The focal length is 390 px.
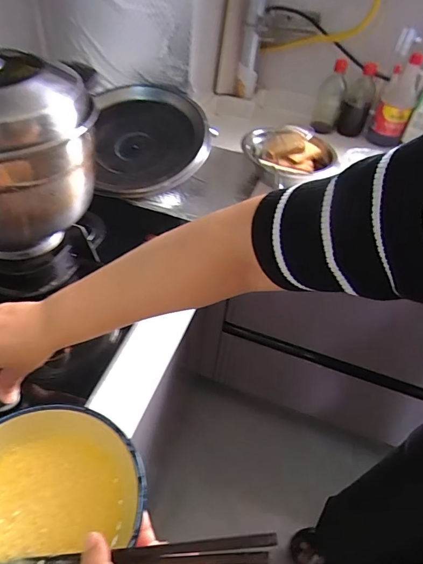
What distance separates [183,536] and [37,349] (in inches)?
41.85

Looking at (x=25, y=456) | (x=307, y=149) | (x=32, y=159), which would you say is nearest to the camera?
(x=25, y=456)

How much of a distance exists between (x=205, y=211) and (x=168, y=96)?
37.0cm

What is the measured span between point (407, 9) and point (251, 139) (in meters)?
0.503

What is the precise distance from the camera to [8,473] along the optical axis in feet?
1.189

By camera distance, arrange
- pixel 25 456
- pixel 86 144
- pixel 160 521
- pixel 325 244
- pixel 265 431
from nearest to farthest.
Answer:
pixel 325 244
pixel 25 456
pixel 86 144
pixel 160 521
pixel 265 431

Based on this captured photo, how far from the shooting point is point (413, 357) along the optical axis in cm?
90.8

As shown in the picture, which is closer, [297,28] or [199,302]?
[199,302]

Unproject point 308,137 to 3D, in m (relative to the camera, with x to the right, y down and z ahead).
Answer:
(0.223, -0.332, 0.898)

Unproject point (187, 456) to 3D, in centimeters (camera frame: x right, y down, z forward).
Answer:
(-8.1, 57.2, 128.6)

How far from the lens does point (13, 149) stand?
45.5cm

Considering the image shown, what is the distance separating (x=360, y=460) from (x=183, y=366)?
64.2 centimetres

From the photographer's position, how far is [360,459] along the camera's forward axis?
1.251 metres

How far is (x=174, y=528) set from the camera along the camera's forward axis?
3.895 feet

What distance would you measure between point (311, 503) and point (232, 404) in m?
0.387

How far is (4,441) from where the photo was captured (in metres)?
0.380

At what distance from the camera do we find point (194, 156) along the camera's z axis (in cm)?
92.1

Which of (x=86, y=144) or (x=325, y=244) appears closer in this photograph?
(x=325, y=244)

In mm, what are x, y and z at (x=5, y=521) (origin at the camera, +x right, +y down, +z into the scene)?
(-177, 205, 335)

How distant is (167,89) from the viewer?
1.014 m

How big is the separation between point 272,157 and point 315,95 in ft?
1.330

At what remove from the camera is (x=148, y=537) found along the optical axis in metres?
0.343

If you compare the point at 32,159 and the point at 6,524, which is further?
the point at 32,159
